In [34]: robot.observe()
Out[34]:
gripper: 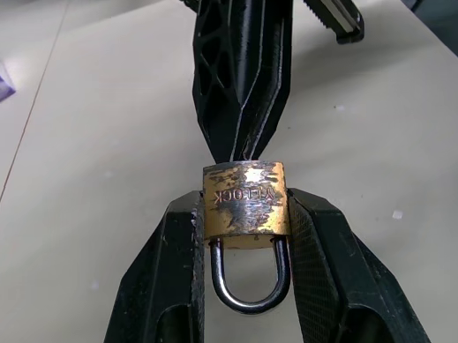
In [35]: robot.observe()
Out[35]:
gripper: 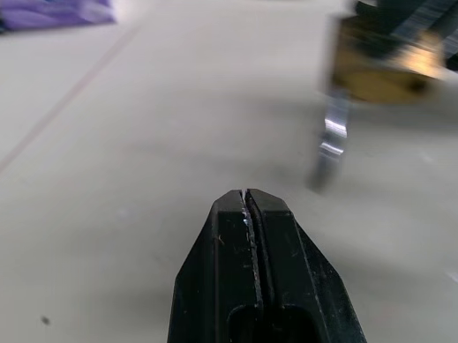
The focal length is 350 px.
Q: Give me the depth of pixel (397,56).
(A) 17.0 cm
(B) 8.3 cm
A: (B) 8.3 cm
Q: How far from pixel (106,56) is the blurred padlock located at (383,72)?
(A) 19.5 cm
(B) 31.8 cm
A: (B) 31.8 cm
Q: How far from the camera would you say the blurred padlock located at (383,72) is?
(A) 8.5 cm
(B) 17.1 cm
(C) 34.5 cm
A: (A) 8.5 cm
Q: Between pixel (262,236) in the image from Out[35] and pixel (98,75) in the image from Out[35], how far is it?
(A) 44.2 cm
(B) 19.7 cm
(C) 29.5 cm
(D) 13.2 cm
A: (C) 29.5 cm
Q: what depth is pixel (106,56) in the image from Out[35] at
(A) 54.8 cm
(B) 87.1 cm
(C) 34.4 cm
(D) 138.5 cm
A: (C) 34.4 cm
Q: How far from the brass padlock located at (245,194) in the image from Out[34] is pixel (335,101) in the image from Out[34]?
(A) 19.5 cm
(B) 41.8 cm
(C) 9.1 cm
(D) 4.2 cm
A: (A) 19.5 cm
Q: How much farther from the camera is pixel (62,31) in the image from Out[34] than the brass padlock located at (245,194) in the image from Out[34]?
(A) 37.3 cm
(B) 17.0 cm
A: (A) 37.3 cm
